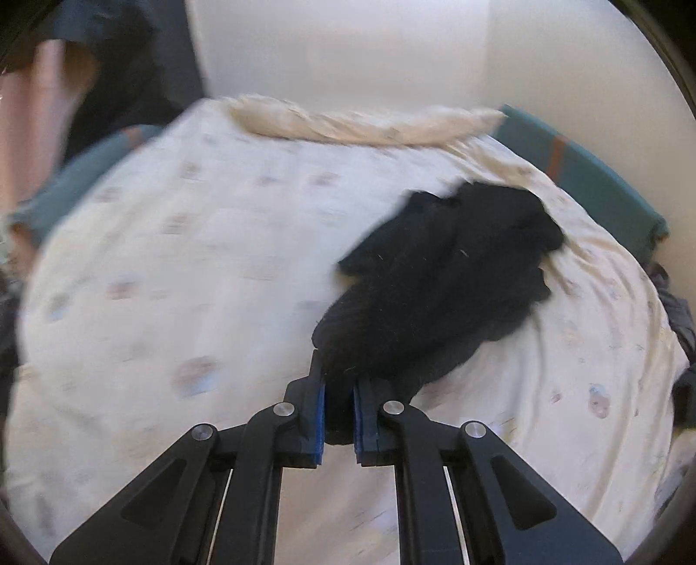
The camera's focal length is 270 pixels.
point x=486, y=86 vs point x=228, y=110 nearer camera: point x=228, y=110
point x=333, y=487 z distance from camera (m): 0.193
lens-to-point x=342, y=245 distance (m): 0.409
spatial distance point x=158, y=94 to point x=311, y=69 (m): 0.821
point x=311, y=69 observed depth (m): 1.033
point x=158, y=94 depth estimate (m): 0.555
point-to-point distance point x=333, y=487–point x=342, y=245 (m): 0.328
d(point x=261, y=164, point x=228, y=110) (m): 0.423
